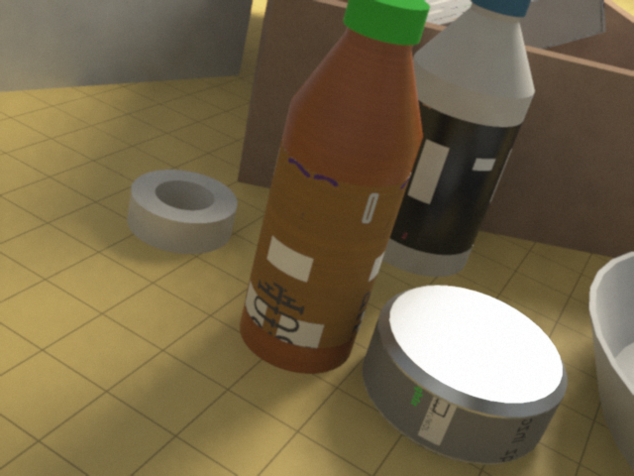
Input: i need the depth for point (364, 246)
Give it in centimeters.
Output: 30.6
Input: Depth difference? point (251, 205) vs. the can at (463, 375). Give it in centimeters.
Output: 15.0
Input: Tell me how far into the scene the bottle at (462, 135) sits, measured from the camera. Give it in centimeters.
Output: 38.9
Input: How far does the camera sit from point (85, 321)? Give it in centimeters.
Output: 33.2
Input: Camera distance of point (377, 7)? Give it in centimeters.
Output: 26.7
